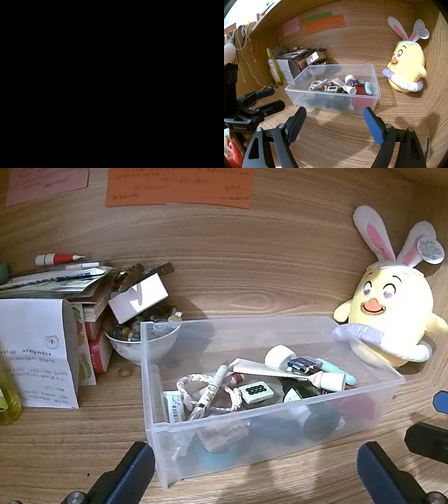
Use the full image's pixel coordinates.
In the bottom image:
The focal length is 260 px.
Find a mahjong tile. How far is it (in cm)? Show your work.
Location: (255, 391)
Edges: (241, 397), (271, 388)
Apparent size = sqrt((271 - 241)**2 + (397 - 388)**2) = 31 px
Real size ~ 3.6 cm
Distance from the camera = focal length * real size / apparent size = 260 * 3.6 / 31 = 30.2 cm
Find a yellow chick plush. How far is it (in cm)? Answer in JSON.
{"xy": [394, 320], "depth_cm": 33.7}
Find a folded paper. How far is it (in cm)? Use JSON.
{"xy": [42, 353], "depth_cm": 20.0}
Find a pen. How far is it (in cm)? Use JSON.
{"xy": [210, 389], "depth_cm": 25.8}
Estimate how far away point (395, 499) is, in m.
0.071
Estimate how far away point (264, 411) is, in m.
0.183
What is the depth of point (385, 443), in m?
0.268
